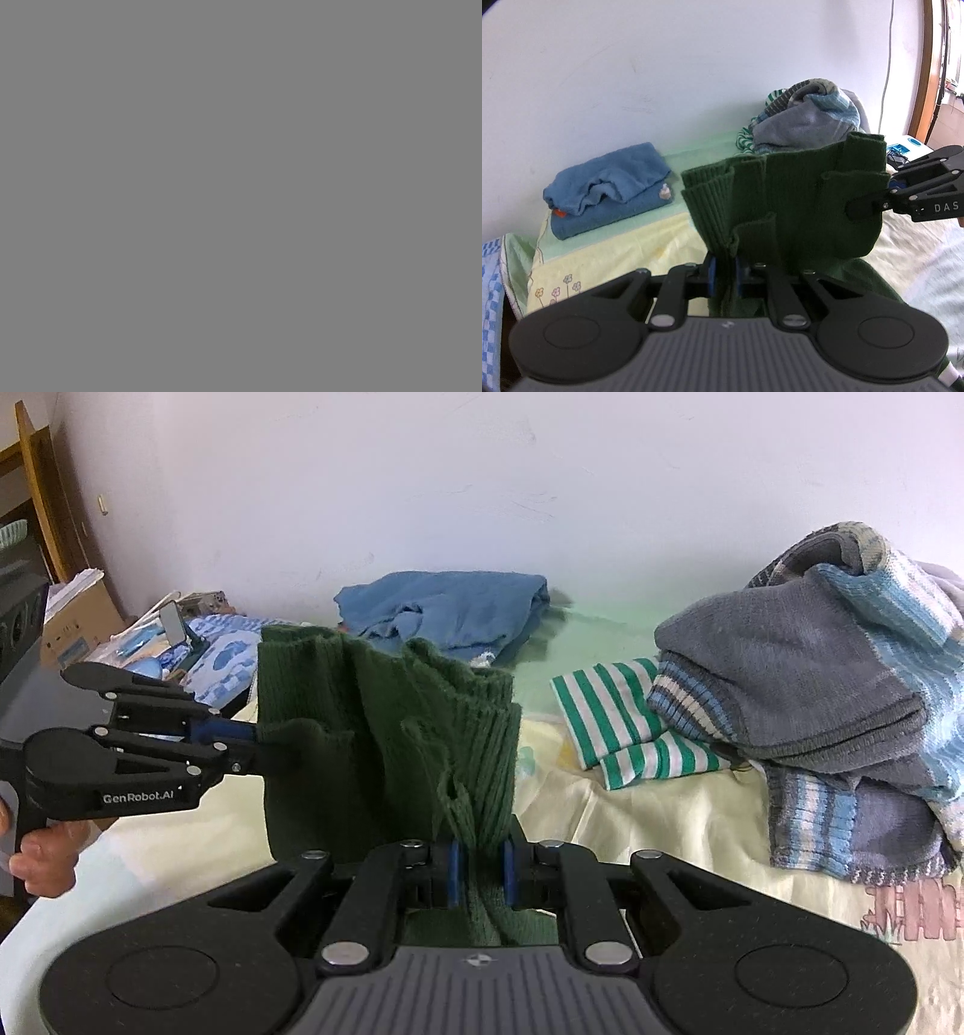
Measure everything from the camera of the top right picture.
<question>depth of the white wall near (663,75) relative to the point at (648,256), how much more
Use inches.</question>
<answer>~4.9 in</answer>
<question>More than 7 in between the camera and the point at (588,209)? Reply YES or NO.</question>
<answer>YES</answer>
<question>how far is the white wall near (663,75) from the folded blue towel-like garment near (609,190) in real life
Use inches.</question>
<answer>~10.7 in</answer>
